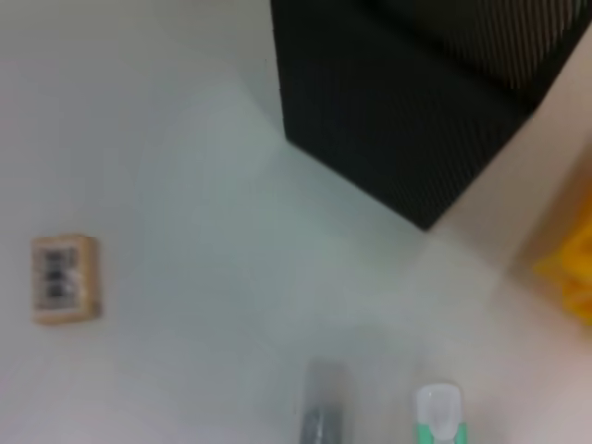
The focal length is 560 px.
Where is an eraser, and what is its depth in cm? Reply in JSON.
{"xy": [64, 277], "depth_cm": 21.1}
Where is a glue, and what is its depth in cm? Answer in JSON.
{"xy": [321, 427], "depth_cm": 20.7}
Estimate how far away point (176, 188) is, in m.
0.231
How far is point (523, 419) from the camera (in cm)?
21.1
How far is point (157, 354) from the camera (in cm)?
21.6
